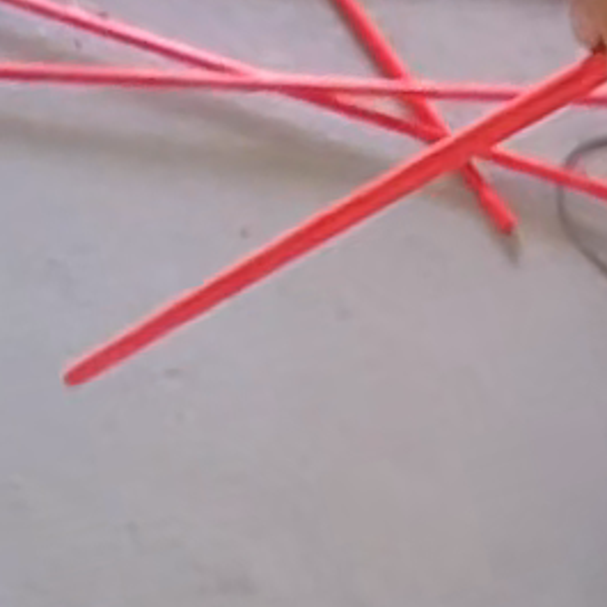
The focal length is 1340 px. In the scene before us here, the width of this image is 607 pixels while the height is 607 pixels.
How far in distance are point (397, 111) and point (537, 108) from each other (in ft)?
2.693

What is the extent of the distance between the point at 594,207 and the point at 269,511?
0.526m

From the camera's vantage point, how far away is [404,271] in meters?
1.592

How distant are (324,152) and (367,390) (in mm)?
306

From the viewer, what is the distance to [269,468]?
5.054 ft

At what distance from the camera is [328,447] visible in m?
1.546

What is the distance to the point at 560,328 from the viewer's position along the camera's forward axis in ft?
5.162

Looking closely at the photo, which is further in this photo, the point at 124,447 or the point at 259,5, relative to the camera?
the point at 259,5

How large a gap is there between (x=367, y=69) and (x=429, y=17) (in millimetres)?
108

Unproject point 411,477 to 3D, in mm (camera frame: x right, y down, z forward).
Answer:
(122, 196, 1528)

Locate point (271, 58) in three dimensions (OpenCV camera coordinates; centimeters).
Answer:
(-4.3, -32.9, 179.8)

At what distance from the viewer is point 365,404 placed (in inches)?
61.53

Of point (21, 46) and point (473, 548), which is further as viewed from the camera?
point (21, 46)

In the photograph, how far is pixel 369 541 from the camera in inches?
58.95

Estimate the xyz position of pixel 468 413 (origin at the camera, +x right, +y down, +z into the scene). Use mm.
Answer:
(191, 127, 1552)

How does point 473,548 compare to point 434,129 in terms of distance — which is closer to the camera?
point 473,548

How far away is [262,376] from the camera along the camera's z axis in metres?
1.575

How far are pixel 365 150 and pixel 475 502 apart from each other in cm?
44.9

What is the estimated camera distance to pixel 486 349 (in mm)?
1574

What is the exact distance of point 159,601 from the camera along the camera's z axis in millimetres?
1486

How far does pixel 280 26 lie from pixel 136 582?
2.460 feet
